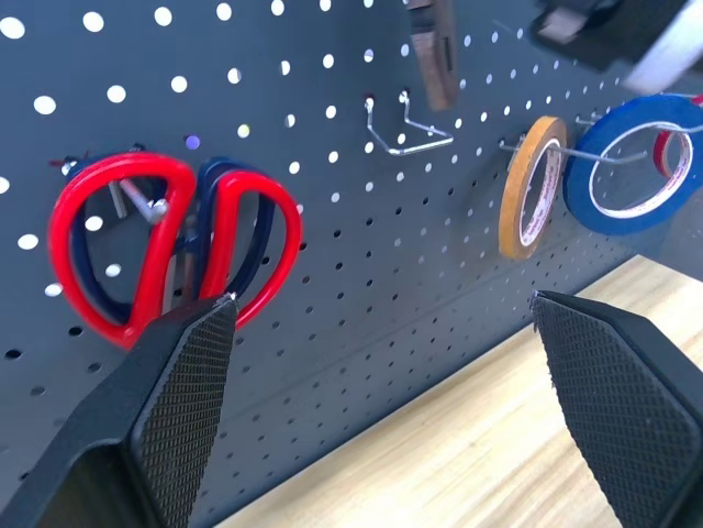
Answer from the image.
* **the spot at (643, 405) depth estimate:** 6.7 cm
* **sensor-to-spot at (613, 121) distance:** 33.5 cm
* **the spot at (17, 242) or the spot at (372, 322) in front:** The spot at (17, 242)
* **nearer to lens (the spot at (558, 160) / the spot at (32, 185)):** The spot at (32, 185)
